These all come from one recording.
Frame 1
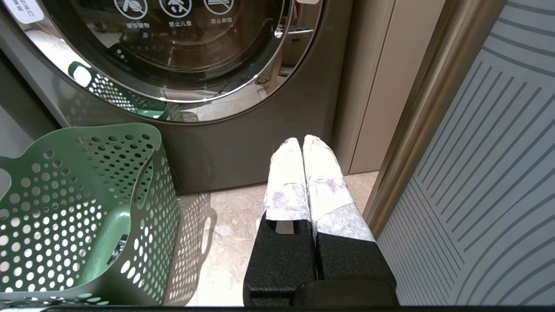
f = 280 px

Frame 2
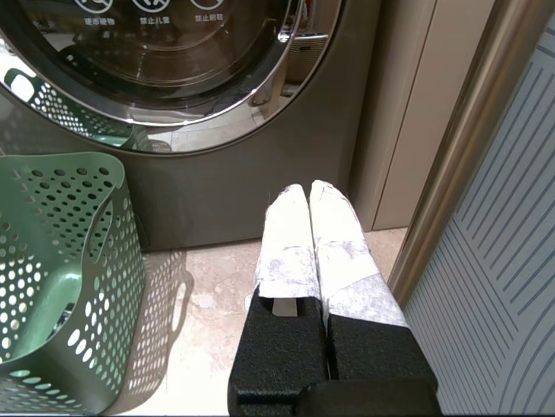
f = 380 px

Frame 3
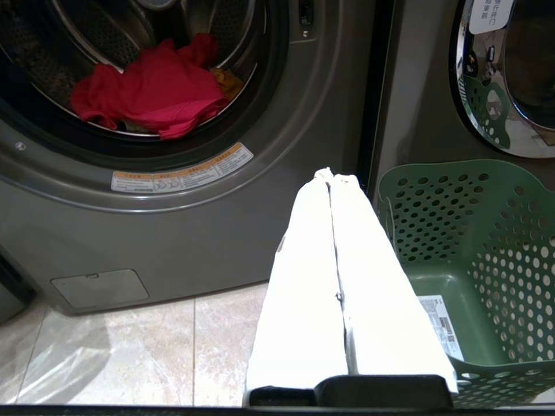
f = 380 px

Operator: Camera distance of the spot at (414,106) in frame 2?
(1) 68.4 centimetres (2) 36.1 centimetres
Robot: (1)
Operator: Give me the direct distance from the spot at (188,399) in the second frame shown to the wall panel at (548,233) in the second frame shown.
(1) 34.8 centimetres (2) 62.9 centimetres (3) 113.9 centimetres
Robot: (2)
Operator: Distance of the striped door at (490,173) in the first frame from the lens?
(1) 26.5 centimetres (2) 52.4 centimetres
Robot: (1)
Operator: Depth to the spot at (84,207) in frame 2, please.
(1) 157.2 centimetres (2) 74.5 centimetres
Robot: (2)
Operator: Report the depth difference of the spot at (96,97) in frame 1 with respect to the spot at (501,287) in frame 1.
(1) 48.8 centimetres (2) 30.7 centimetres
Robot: (2)
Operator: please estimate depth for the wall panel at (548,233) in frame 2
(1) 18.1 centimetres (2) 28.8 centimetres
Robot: (2)
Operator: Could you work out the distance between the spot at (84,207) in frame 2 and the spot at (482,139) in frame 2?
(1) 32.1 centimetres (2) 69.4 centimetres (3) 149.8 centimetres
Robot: (2)
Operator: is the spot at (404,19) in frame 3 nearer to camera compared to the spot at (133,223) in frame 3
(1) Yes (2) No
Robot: (1)
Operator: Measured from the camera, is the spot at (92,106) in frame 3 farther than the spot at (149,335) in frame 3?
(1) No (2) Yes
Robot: (1)
